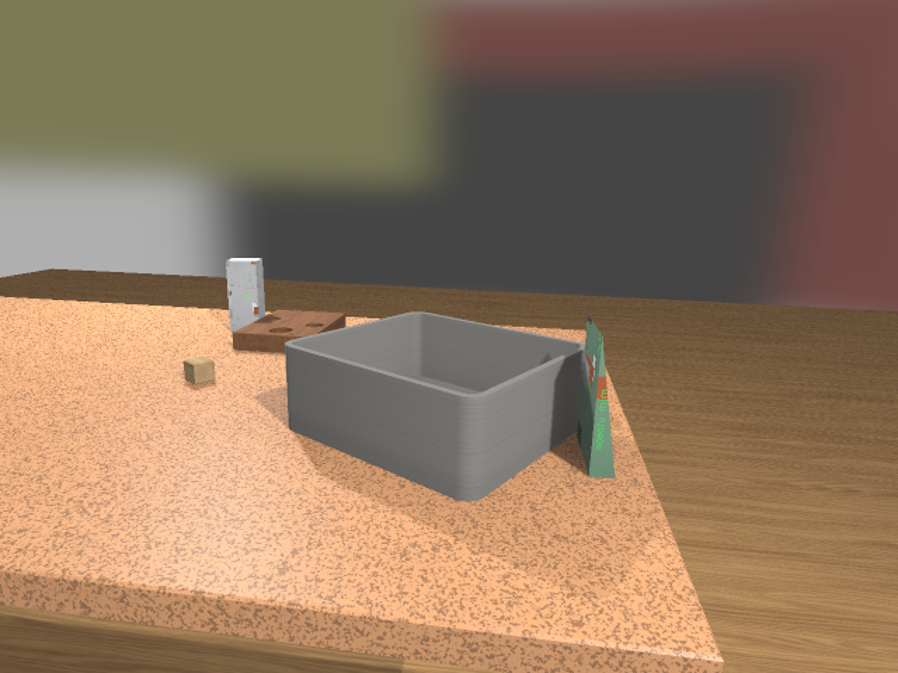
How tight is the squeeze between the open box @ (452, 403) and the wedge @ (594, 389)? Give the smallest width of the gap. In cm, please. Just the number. 0.5
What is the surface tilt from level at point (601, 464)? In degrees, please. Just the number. 90
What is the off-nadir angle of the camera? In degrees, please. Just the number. 75
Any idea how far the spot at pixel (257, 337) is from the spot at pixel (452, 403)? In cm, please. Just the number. 49.6
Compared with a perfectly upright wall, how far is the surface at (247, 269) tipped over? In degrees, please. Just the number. 0
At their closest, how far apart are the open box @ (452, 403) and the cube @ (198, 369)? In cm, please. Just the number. 18.1
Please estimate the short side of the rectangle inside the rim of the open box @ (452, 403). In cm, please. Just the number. 20.1
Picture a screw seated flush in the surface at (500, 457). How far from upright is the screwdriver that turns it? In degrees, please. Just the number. 90
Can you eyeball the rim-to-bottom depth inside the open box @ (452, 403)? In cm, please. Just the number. 8.3
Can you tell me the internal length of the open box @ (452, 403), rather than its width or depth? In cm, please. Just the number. 22.7
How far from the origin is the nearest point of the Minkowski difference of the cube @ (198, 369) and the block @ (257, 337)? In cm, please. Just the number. 11.8
